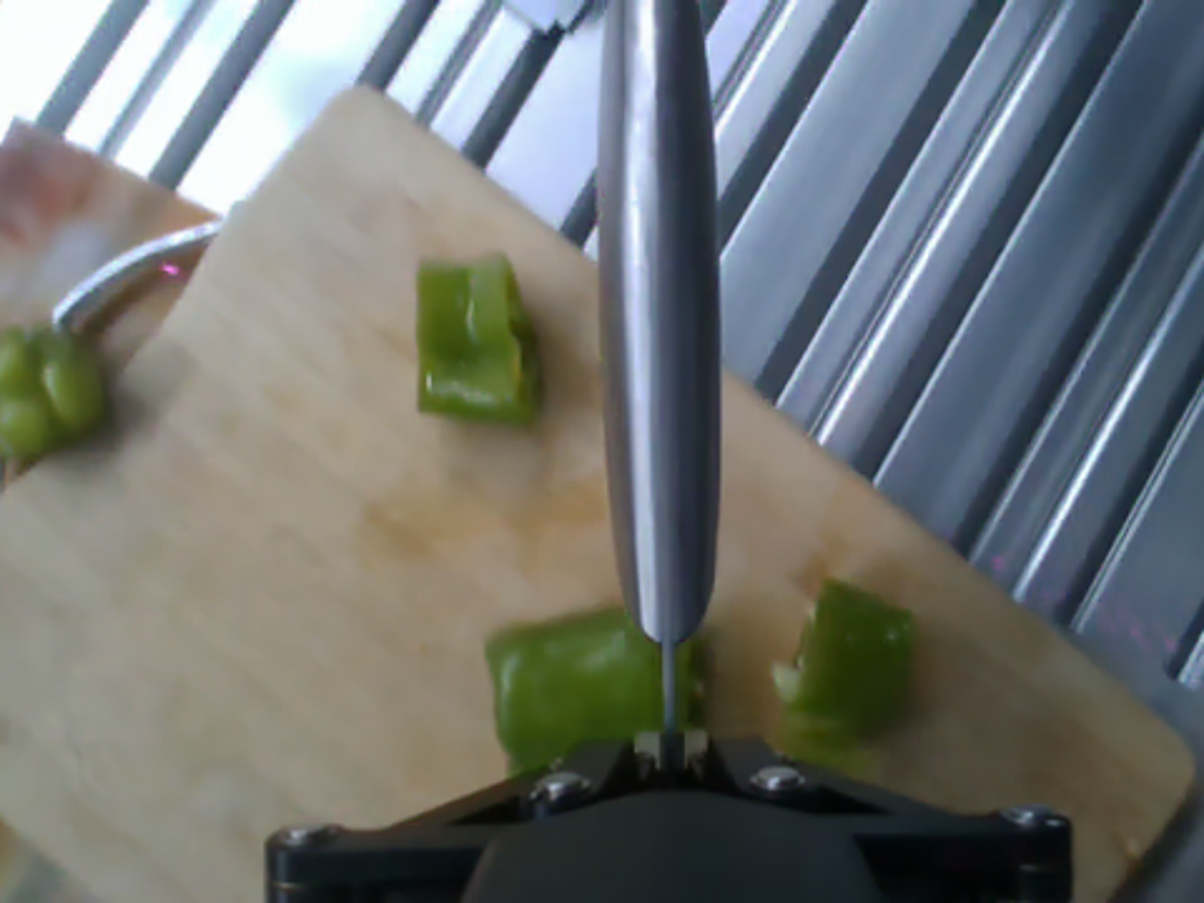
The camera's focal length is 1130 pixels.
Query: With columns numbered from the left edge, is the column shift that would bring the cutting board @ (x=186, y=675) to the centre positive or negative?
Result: Positive
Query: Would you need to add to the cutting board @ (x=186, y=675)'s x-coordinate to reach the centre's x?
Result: Yes
